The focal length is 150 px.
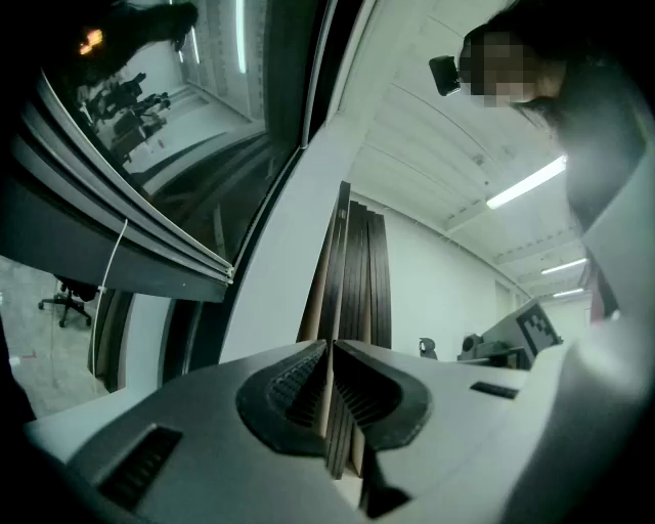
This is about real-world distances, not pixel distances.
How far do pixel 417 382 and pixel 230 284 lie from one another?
1.942 feet

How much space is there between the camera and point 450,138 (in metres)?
1.01

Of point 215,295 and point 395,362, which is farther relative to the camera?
point 215,295

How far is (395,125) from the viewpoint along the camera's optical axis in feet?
3.68

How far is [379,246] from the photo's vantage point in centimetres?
91.2

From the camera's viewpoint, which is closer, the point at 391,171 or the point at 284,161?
the point at 284,161

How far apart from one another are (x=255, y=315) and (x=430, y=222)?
256.4cm

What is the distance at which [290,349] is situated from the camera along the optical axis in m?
0.08

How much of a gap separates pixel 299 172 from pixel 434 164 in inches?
62.63

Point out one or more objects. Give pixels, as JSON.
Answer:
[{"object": "thin pull cord", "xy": [114, 250]}]

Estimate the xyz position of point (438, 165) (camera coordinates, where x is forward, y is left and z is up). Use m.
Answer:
(1.329, -1.227, 1.073)

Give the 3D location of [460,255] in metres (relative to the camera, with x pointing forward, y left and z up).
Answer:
(2.191, -2.285, 0.110)

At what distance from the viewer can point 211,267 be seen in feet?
1.21

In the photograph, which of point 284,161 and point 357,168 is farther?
point 357,168

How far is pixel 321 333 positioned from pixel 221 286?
0.43m

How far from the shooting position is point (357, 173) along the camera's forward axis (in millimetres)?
1781

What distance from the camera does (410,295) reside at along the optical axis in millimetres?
1728

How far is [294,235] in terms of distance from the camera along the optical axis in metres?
0.63
